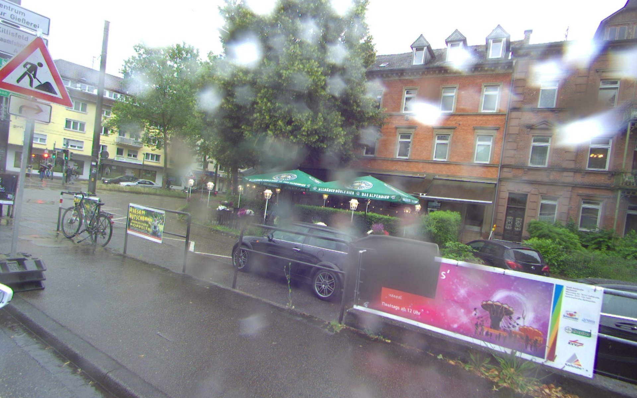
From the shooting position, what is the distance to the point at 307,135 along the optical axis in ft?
61.6

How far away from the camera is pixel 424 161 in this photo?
24524 millimetres

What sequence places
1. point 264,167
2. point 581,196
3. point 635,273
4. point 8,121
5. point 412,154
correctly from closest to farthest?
point 8,121 → point 635,273 → point 581,196 → point 412,154 → point 264,167

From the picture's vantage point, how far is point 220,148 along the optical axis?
20757 mm

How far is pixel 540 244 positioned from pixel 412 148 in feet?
39.5

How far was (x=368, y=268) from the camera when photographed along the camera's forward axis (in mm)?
7103

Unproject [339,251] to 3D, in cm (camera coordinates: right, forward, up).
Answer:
(39, 647, -83)

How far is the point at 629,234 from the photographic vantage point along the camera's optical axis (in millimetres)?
17411

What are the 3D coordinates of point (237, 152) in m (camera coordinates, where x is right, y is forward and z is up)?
(-5.41, 21.49, 3.50)

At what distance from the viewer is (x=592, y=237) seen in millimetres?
18767

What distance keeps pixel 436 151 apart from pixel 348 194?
13.6 metres

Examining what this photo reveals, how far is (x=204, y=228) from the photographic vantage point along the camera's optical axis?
1642 cm

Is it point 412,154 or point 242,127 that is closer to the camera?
point 242,127

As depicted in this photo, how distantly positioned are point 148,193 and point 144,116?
24.9 feet

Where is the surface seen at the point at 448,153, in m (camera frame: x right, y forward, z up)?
(9.38, 23.98, 3.87)

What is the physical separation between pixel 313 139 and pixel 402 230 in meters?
7.04

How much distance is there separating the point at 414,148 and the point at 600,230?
1221 centimetres

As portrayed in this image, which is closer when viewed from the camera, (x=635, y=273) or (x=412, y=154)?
(x=635, y=273)

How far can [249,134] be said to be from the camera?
18.4 m

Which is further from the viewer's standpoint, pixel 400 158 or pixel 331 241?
pixel 400 158

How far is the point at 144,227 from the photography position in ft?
21.4

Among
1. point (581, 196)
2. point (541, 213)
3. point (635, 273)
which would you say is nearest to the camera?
point (635, 273)

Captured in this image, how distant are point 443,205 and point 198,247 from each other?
18595mm
